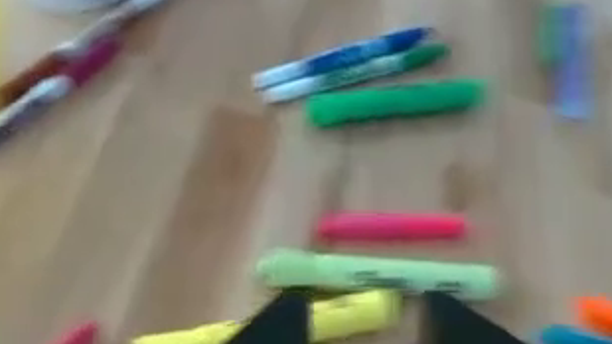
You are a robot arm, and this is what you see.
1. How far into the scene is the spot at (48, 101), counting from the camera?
Approximately 336 mm
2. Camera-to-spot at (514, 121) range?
Approximately 422 mm
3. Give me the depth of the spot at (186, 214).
Approximately 321 mm
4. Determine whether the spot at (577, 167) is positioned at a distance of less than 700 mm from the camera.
Yep
